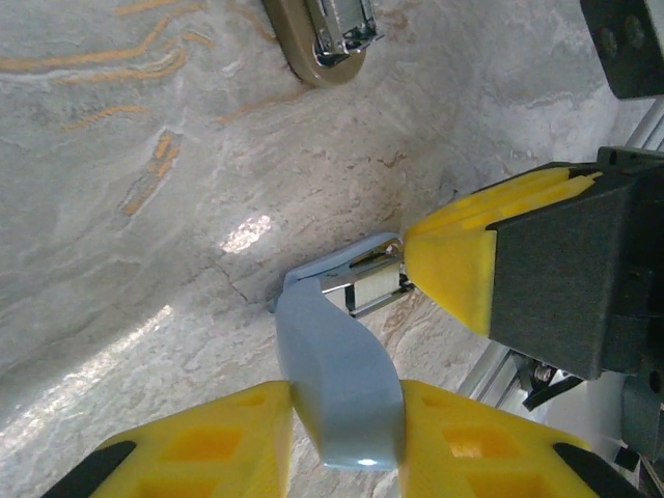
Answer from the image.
How far is point (557, 386) from where the picture was taken (mm)? Number only.

305

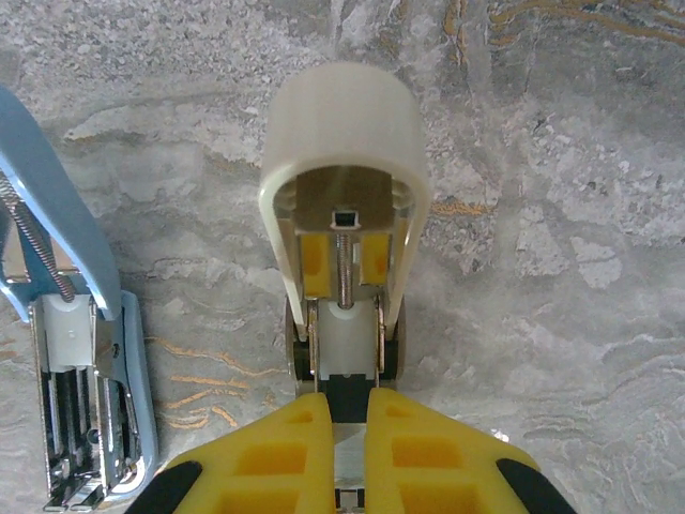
How far is point (229, 263) from where the picture was taken (mm)? Number only.

117

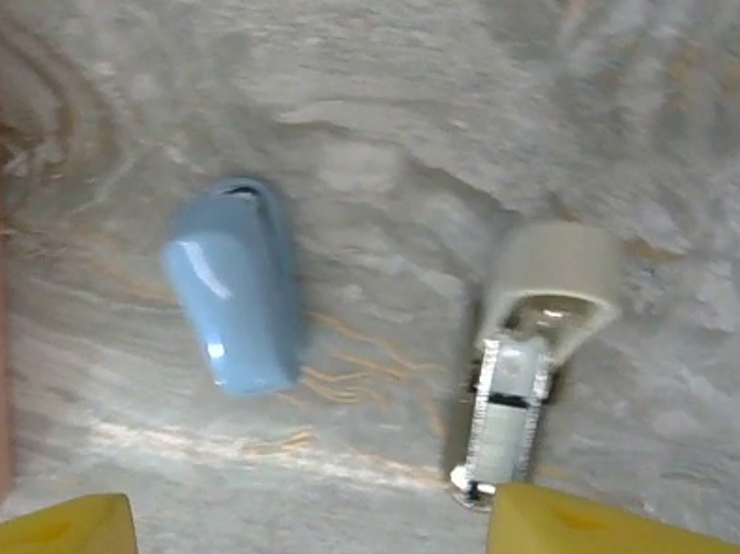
How far is point (450, 118) from where the picture was taken (mm)? Number only.

208

